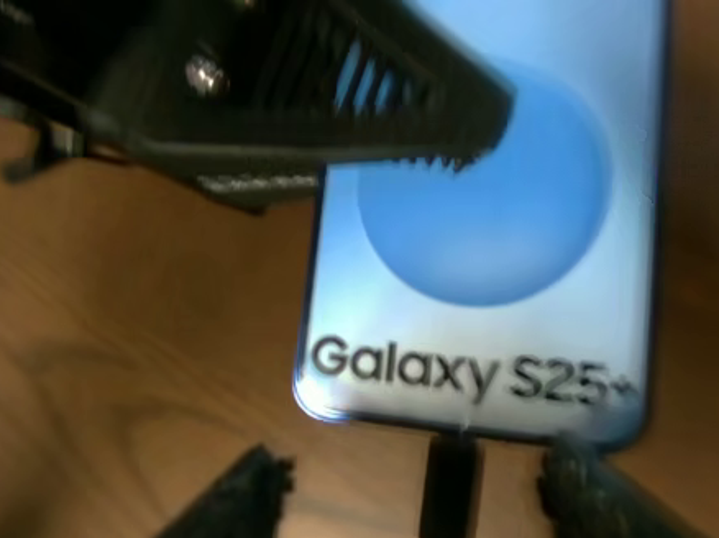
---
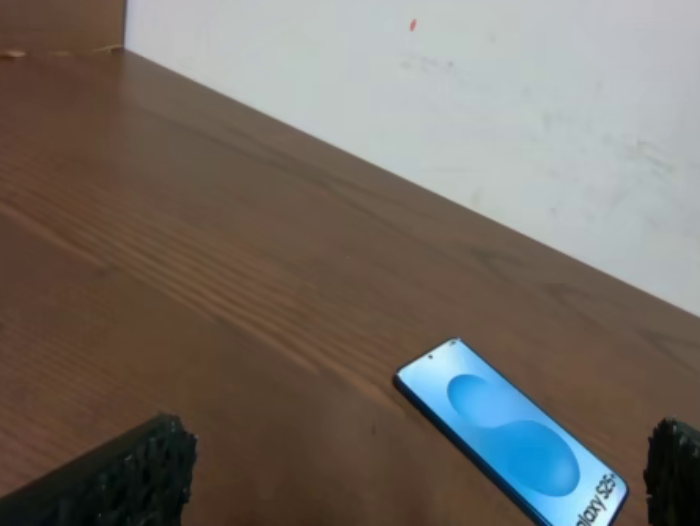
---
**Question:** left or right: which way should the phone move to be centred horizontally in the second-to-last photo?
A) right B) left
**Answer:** B) left

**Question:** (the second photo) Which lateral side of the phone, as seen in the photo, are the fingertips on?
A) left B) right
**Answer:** A) left

